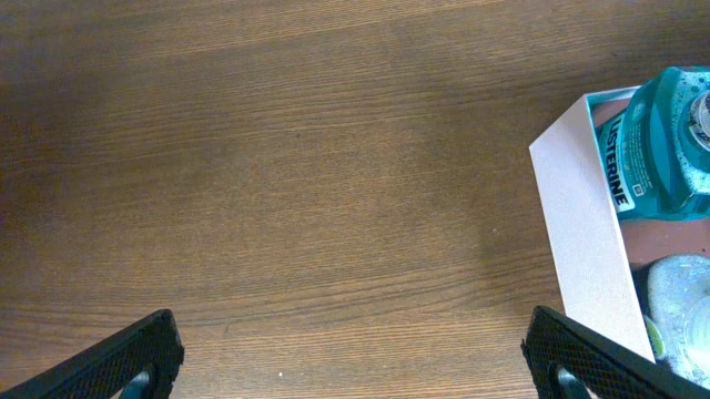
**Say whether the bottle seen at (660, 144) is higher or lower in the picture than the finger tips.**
higher

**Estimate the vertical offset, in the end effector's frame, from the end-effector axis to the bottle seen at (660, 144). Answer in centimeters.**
up by 2.0 cm

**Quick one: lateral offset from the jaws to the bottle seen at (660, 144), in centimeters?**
right by 15.0 cm

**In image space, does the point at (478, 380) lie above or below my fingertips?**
below

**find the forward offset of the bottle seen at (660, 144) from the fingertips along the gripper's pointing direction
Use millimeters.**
98 mm

